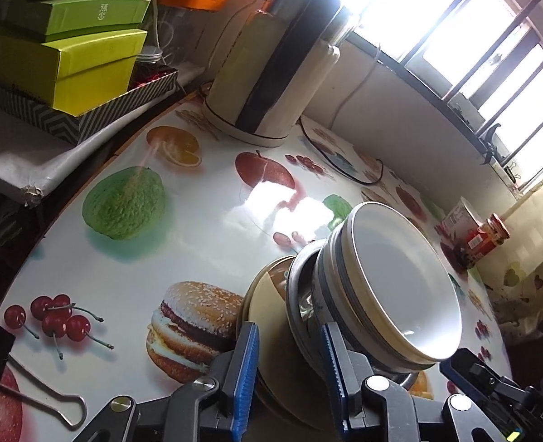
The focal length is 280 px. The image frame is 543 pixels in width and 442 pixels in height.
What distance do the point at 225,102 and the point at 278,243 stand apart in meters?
0.214

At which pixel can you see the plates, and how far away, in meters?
(264, 313), 0.180 meters

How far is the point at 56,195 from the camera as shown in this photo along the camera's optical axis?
0.221 meters

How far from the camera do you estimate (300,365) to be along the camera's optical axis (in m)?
0.163

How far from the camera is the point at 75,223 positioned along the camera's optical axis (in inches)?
7.39

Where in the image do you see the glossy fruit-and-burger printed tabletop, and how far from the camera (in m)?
[116,273], 0.181 m

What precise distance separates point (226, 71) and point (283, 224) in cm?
22.8

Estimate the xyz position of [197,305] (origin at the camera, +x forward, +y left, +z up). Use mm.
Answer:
(196, 56, -62)

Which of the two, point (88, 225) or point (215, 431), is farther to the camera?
point (88, 225)

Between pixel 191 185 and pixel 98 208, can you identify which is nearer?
pixel 98 208

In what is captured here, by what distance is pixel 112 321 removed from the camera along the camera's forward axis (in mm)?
157

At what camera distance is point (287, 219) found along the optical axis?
31.1 centimetres

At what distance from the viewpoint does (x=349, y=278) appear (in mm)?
130

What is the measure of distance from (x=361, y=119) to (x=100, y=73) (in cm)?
54.0

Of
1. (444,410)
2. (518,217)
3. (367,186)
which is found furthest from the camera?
(518,217)

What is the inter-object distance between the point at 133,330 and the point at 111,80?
311mm

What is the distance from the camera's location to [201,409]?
0.064 metres

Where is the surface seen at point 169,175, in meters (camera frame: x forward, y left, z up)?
(0.271, 0.104, 0.049)

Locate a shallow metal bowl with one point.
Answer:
(301, 305)

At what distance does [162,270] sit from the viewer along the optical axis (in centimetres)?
20.2
